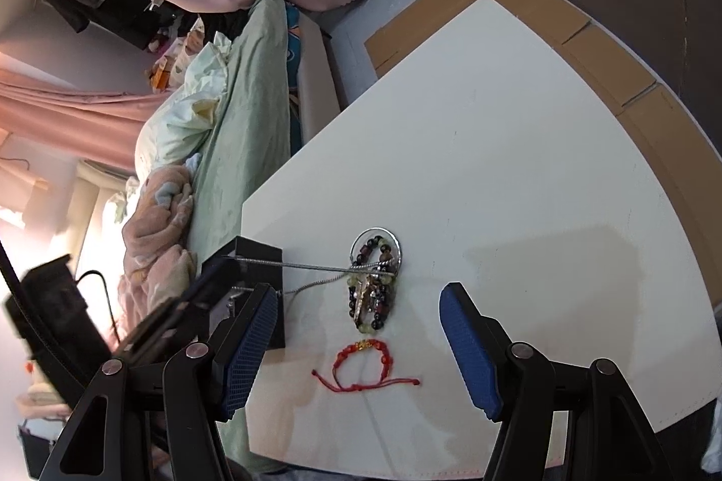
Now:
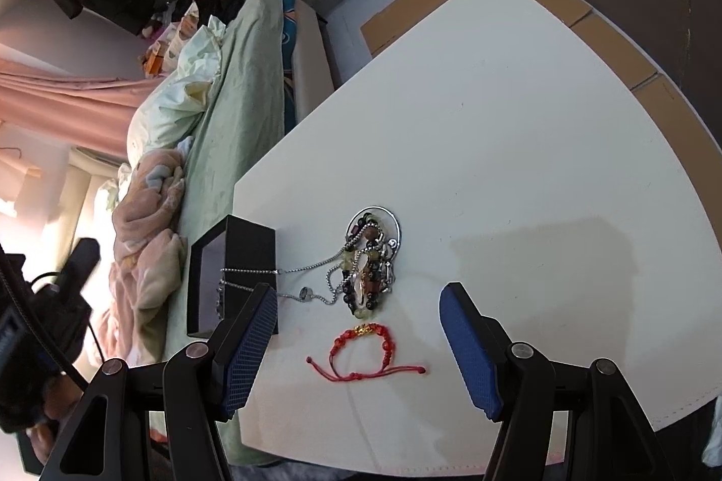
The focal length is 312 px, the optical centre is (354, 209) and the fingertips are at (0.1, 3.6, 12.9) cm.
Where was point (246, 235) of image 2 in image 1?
[254, 255]
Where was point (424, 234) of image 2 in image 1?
[424, 252]
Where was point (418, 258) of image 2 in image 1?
[419, 277]
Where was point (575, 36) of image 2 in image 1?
[562, 59]
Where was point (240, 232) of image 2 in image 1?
[248, 252]
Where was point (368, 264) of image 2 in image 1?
[370, 285]
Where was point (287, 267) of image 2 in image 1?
[293, 286]
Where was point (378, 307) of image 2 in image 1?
[380, 325]
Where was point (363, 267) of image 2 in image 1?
[365, 288]
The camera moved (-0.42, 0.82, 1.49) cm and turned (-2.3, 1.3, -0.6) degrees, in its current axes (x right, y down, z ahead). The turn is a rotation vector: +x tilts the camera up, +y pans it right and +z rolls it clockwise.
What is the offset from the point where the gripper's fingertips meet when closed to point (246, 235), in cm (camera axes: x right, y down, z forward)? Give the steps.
Same point in image 1: (254, 255)
Lens distortion: small
Without the rotation = (254, 255) rotated by (2.3, -1.3, 0.6) degrees = (246, 241)
Shift in y = 241 − 235 = 6 px, too small to triangulate
Depth by eye ≈ 29.6 cm
Right of the camera ≈ -10.7 cm
Down from the camera ≈ 2.6 cm
Offset = (right, down, depth) − fingertips = (-10.7, 2.6, 29.6) − (0.1, 3.6, 12.9) = (-10.8, -1.0, 16.7) cm
If I closed now, would that point be between the fingertips? no
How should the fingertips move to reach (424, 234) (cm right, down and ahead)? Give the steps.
Same point in image 1: (424, 252)
Lens distortion: small
Without the rotation = (424, 252) rotated by (2.3, -1.3, 0.6) degrees = (416, 240)
Shift in x = 416 − 424 = -8 px, too small to triangulate
Depth by eye ≈ 20.2 cm
Right of the camera = (x − centre x) × depth ÷ focal length = (424 − 354) × 20.2 ÷ 312 = 4.5 cm
Down from the camera = (y − centre y) × depth ÷ focal length = (234 − 209) × 20.2 ÷ 312 = 1.6 cm
Offset = (right, down, depth) − fingertips = (4.5, 1.6, 20.2) − (0.1, 3.6, 12.9) = (4.4, -2.0, 7.3) cm
If I closed now, would that point be between the fingertips? no
